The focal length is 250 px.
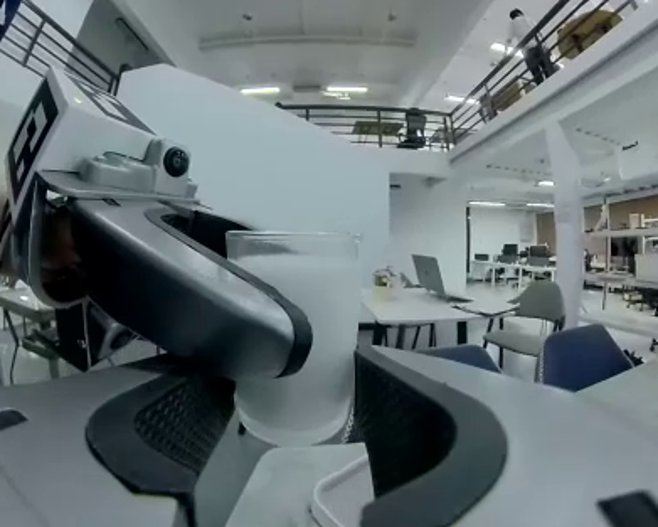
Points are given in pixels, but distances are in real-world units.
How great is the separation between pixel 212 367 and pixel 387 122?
537.4cm

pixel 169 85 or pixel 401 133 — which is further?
pixel 401 133

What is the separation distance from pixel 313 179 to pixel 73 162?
2872 millimetres

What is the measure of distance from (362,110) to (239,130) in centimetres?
288.9

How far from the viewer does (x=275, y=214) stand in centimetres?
272.8

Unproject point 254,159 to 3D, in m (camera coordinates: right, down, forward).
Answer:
(-0.823, -1.168, 2.607)

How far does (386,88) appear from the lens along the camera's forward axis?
6.47m

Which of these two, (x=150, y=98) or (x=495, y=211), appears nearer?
(x=150, y=98)

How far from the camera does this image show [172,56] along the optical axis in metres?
3.58

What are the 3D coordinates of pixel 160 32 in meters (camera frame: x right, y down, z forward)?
(-3.099, -4.296, 2.929)

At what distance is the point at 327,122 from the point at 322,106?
1.074 feet

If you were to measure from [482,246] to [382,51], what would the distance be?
551.3 cm

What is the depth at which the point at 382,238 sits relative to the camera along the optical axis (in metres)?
3.06

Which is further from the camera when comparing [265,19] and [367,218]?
[265,19]

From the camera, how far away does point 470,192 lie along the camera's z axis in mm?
5691

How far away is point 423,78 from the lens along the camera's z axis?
5.19 meters

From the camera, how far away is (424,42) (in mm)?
4357

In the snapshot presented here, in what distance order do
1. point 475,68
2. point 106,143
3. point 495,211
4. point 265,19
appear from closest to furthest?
1. point 106,143
2. point 265,19
3. point 475,68
4. point 495,211

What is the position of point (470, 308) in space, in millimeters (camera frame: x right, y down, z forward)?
(695, 236, 1208)

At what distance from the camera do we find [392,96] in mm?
6705

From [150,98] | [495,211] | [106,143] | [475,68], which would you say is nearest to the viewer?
[106,143]

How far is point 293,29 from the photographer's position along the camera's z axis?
424.0 centimetres

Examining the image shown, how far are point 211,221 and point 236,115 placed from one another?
3.06 meters
